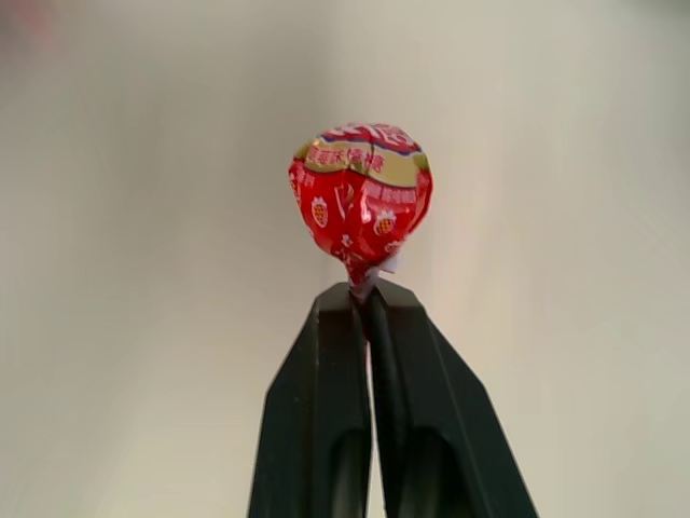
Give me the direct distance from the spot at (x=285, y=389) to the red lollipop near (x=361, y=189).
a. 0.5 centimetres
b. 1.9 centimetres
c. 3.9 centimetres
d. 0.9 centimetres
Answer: c
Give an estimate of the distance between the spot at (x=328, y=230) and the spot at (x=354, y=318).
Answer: 1.9 centimetres
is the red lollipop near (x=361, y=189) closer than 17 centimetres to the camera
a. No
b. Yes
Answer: b
